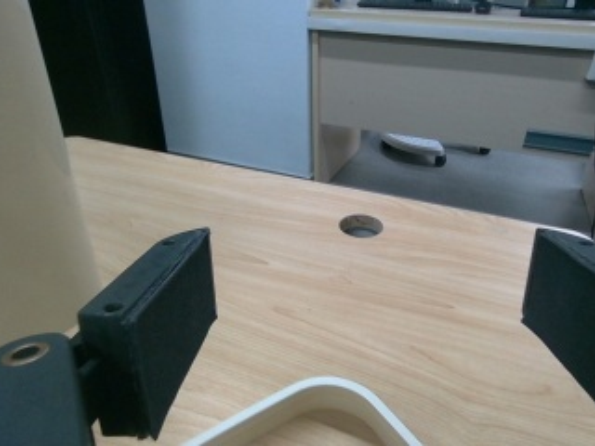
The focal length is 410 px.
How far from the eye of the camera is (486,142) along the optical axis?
53.98 inches

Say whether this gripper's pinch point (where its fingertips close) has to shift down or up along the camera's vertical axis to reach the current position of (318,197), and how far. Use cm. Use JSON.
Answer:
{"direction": "up", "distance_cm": 3.8}

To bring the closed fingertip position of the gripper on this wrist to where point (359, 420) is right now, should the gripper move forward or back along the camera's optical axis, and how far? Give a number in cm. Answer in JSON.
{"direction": "forward", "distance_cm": 14.4}

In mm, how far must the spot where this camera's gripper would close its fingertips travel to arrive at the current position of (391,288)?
264

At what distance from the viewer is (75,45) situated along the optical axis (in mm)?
1499

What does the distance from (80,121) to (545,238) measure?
6.064 feet

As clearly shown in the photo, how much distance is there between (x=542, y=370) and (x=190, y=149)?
1904mm

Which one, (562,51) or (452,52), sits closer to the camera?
(562,51)

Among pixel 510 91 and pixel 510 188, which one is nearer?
pixel 510 91

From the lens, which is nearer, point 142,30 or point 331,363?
point 331,363

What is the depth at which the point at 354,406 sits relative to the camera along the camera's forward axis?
25.0 centimetres

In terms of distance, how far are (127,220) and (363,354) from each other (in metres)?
0.317

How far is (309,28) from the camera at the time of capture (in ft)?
4.763

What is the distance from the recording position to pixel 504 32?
117.1cm

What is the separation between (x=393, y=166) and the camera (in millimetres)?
1992

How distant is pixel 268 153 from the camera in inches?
70.57

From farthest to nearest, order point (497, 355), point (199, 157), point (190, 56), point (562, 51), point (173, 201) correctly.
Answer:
1. point (199, 157)
2. point (190, 56)
3. point (562, 51)
4. point (173, 201)
5. point (497, 355)

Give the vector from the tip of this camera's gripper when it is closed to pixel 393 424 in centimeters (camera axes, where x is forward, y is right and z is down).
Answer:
(10.7, 3.4, 10.5)

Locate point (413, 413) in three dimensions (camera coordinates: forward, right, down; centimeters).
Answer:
(25.6, 7.6, 12.4)

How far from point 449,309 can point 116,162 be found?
1.694ft

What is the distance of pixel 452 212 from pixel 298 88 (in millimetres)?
1228

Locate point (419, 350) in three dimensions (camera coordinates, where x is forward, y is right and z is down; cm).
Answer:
(30.0, 9.3, 9.7)

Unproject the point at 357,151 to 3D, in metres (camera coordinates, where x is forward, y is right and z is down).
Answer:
(2.169, 0.331, -0.387)

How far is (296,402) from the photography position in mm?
245

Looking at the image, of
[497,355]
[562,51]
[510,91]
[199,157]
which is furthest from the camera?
[199,157]

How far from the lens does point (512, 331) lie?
1.016 ft

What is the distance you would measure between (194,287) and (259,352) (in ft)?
0.766
